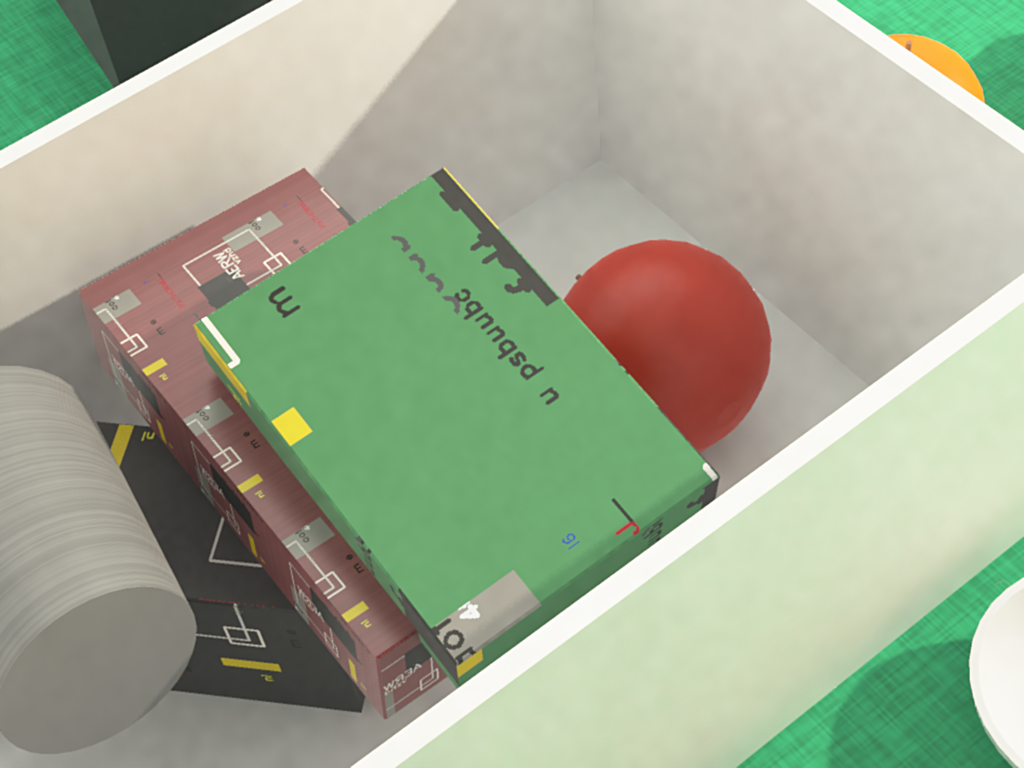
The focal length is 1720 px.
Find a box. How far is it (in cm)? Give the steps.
Pixel: (455, 422)
Edge pixels: (324, 511), (578, 317)
Apparent size = √((578 − 324)² + (511 − 317)²) = 320 px
True size ≈ 9.9 cm
Distance from the camera = focal length × true size / apparent size = 1720 × 9.9 / 320 = 53.2 cm
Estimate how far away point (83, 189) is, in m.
0.59
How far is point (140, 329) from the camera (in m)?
0.57
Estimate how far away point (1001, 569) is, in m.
0.64
